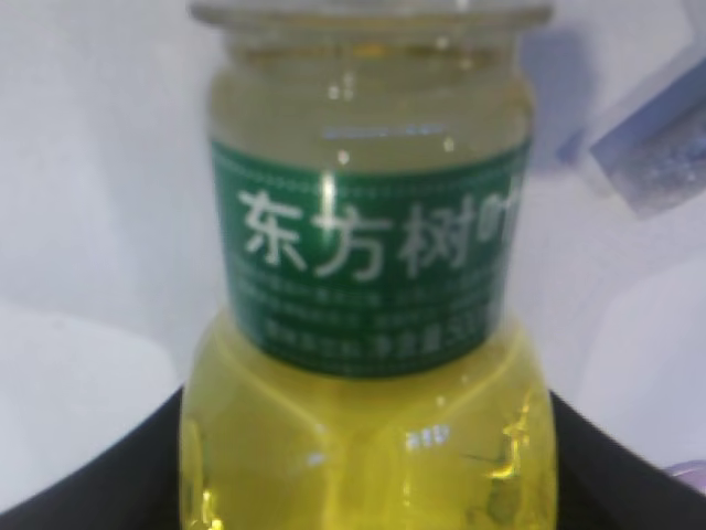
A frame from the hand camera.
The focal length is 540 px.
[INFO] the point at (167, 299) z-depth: 12.2 centimetres.
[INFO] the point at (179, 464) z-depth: 7.6 centimetres.
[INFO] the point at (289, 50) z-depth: 10.0 centimetres.
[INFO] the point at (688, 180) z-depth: 11.4 centimetres.
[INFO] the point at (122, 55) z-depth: 9.4 centimetres.
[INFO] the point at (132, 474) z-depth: 7.3 centimetres.
